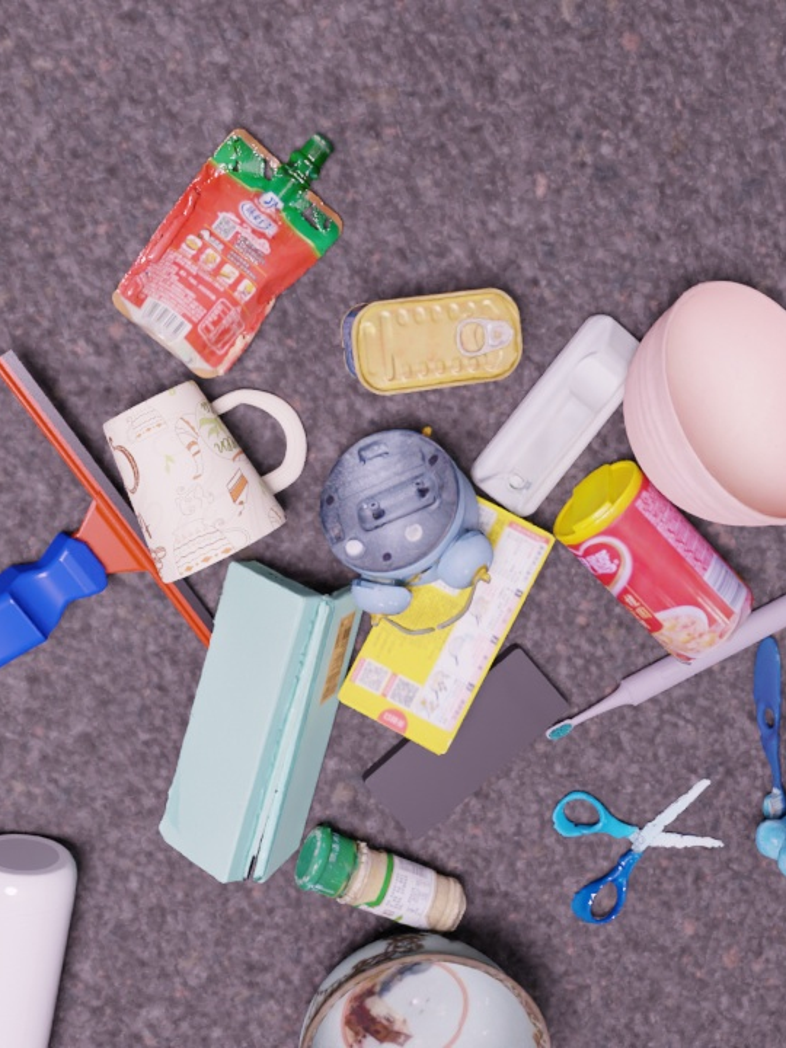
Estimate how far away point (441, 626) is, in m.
0.81
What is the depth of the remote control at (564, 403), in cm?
83.6
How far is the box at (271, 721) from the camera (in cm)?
82.6
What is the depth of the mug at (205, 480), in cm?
78.5
